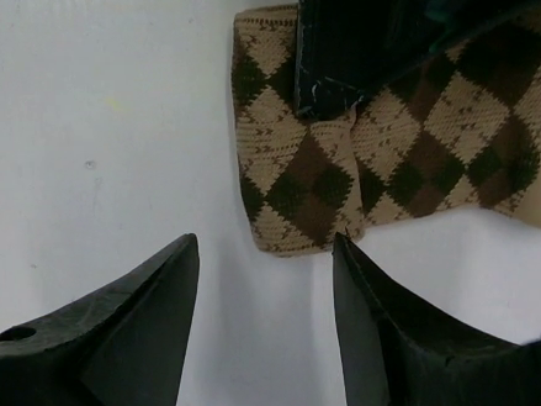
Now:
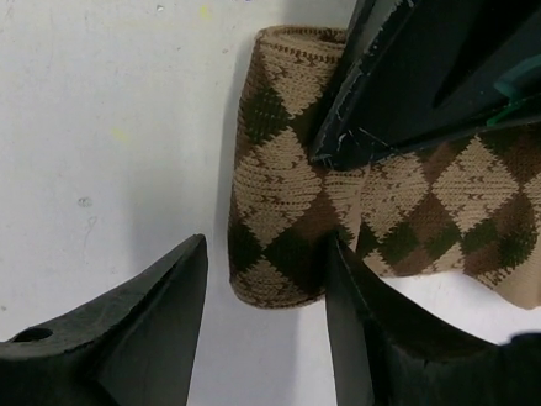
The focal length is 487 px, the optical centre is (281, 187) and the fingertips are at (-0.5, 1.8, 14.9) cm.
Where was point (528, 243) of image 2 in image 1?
[532, 163]
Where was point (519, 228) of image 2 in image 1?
[520, 150]
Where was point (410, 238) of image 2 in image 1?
[415, 177]
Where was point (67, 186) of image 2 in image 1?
[73, 152]
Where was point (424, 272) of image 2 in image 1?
[439, 209]
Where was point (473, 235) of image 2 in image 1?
[478, 165]
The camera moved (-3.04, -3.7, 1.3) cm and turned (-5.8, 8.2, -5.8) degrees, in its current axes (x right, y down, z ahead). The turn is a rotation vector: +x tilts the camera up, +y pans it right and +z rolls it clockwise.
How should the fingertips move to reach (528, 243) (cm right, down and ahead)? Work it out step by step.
In image 1: (532, 163)
Lens distortion: small
Without the rotation = (532, 163) rotated by (5.8, -8.2, 5.8) degrees = (454, 137)
Shift in y = 137 − 243 = -106 px
Pixels from centre = 137 − 187 = -50 px
Depth = (focal length × move down − pixels from centre × move ahead) / shift = (487 × (-3.7) − (-50) × 1.3) / (-106) = (-1801.9 − (-65)) / (-106) = -1736.9 / (-106) = 16.4 cm
Right of the camera = (x − centre x) × depth / focal length = (528 − 281) × 16.4 / 487 = 8.3 cm
Down from the camera = (y − centre y) × depth / focal length = (243 − 187) × 16.4 / 487 = 1.9 cm
Offset = (right, down, depth) − fingertips = (8.3, 1.9, 16.4) − (-0.5, 1.8, 14.9) = (8.8, 0.1, 1.5) cm
Between the fingers? no
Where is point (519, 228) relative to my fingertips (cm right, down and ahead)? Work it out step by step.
In image 1: (520, 150)
Lens distortion: small
Without the rotation = (520, 150) rotated by (5.8, -8.2, 5.8) degrees = (445, 123)
Shift in y = 123 − 228 = -105 px
Pixels from centre = 123 − 187 = -64 px
Depth = (focal length × move down − pixels from centre × move ahead) / shift = (487 × (-3.7) − (-64) × 1.3) / (-105) = (-1801.9 − (-83.2)) / (-105) = -1718.7 / (-105) = 16.4 cm
Right of the camera = (x − centre x) × depth / focal length = (519 − 281) × 16.4 / 487 = 8.0 cm
Down from the camera = (y − centre y) × depth / focal length = (228 − 187) × 16.4 / 487 = 1.4 cm
Offset = (right, down, depth) − fingertips = (8.0, 1.4, 16.4) − (-0.5, 1.8, 14.9) = (8.5, -0.4, 1.5) cm
Between the fingers? no
